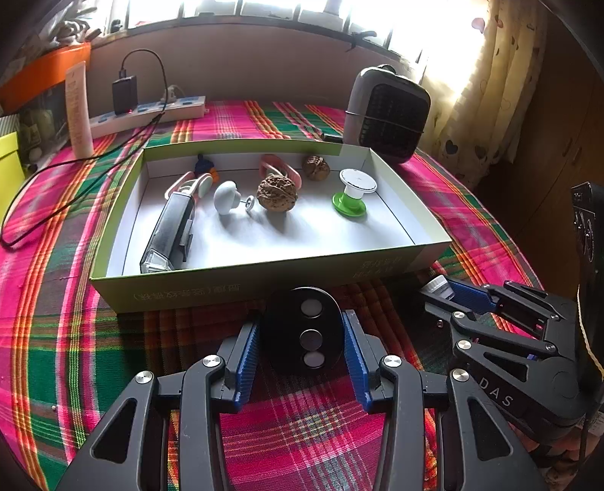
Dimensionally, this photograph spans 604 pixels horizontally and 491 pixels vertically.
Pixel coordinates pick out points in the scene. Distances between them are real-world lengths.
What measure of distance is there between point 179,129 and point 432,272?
368 mm

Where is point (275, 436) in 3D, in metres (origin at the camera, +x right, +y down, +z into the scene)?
(-0.013, 0.091, 0.084)

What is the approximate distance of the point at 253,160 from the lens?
21.5 cm

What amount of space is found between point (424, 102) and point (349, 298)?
0.941ft

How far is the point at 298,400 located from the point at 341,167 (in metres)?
0.23

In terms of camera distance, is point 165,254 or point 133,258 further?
point 133,258

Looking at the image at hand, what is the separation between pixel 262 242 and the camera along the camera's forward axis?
16.4 cm

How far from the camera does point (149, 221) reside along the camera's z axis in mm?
154

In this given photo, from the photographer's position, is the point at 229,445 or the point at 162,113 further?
the point at 162,113

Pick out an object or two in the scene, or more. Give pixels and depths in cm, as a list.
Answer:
- black oval disc [304,331]: 10.5 cm

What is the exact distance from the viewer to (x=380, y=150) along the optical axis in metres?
0.29

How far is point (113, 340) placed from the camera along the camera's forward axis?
0.09 meters

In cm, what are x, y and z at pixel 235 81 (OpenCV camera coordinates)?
(-15.7, -39.1, 44.1)

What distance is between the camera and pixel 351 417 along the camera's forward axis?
0.10 meters

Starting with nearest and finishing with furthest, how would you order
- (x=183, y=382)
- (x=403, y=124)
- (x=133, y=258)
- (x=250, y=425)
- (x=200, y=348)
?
(x=183, y=382) < (x=250, y=425) < (x=200, y=348) < (x=133, y=258) < (x=403, y=124)

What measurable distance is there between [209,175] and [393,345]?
7.48 inches

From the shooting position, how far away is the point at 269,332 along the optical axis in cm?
10.7

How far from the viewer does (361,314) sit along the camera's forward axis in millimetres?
142
